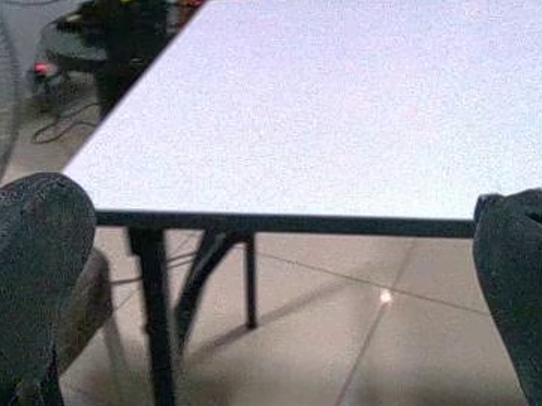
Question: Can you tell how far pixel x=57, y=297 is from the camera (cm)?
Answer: The scene depth at pixel x=57, y=297 is 8.4 cm.

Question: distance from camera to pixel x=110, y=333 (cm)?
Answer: The camera sees pixel x=110, y=333 at a depth of 91.1 cm.

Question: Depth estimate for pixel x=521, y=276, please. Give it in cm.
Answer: The scene depth at pixel x=521, y=276 is 8.7 cm.

